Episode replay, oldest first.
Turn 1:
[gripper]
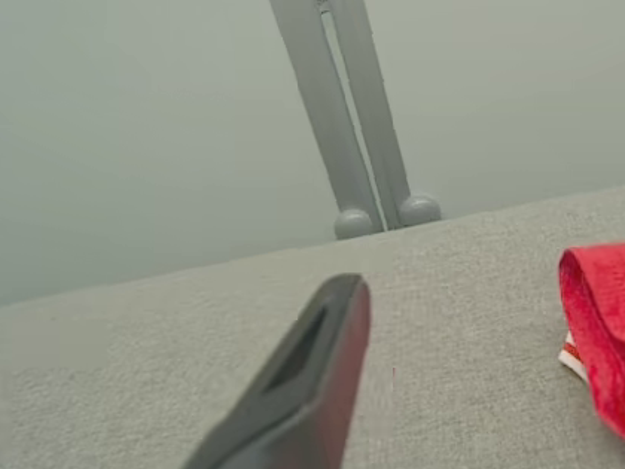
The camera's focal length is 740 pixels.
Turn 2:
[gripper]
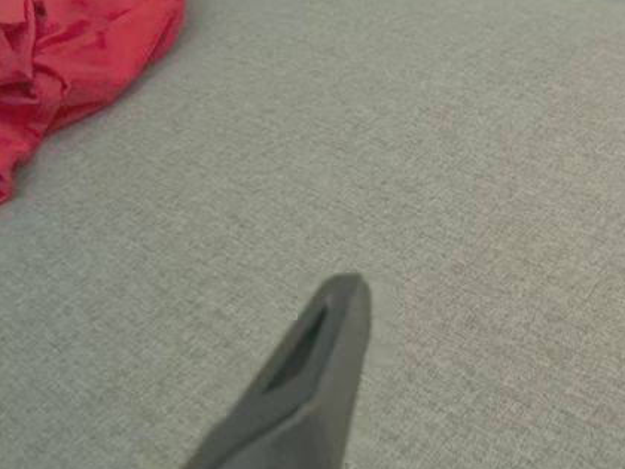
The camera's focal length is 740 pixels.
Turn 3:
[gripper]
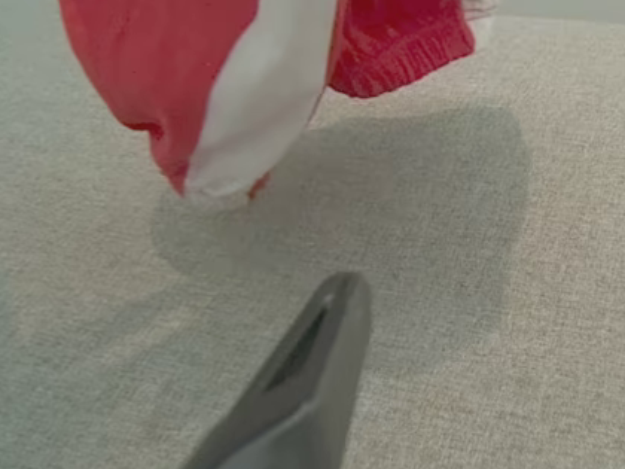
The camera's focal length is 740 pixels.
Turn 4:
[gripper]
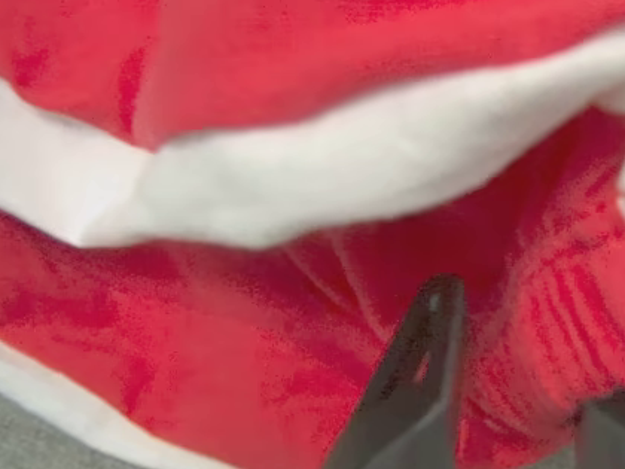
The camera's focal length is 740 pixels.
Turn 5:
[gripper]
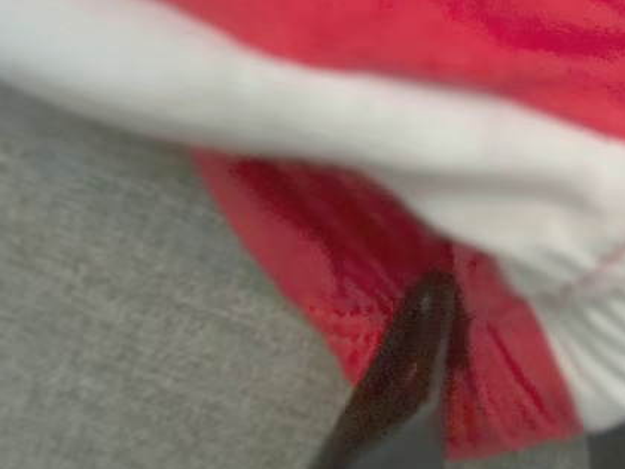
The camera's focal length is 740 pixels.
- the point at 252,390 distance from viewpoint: 10.2 cm
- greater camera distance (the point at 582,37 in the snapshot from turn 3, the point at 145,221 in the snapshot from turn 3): the point at 582,37 in the snapshot from turn 3
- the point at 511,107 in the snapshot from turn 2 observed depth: 32.0 cm
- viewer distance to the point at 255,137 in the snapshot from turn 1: 72.1 cm
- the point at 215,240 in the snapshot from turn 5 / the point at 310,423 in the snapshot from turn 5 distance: 2.8 cm
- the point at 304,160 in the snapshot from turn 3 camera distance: 33.7 cm
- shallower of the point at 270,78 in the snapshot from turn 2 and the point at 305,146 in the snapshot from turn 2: the point at 305,146 in the snapshot from turn 2
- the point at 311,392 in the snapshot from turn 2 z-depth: 8.7 cm
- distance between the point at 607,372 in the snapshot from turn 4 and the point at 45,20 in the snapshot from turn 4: 11.8 cm
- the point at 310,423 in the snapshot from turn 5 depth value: 9.9 cm
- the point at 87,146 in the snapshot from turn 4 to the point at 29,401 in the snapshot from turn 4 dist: 4.7 cm
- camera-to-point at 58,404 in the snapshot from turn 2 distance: 25.8 cm
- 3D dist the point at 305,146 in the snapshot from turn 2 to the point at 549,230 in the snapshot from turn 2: 11.9 cm
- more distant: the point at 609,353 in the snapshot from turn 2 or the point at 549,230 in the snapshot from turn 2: the point at 549,230 in the snapshot from turn 2
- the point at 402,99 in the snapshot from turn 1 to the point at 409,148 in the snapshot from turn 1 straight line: 5.1 cm
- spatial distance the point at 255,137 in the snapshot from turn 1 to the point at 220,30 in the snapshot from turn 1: 10.2 cm
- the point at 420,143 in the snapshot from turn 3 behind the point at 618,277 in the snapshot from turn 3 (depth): 8.5 cm
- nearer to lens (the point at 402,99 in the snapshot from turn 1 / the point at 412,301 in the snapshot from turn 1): the point at 412,301 in the snapshot from turn 1
